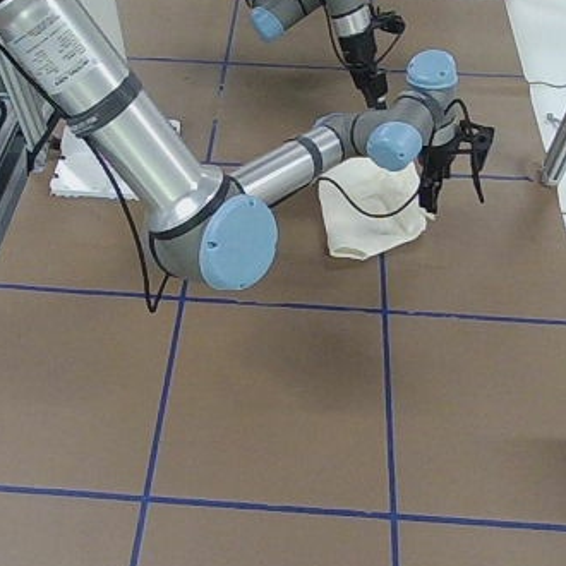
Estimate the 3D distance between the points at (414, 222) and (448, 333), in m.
0.26
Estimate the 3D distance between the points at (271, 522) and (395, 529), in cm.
19.4
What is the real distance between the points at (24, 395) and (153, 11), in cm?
127.1
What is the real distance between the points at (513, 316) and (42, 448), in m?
0.91
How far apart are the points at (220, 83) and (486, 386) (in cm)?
104.3
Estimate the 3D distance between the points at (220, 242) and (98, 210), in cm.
70.8
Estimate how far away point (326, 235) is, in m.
1.33
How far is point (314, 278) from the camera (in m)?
1.29
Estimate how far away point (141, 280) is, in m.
1.28
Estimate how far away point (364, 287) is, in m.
1.27
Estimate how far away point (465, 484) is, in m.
1.04
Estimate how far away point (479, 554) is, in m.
0.97
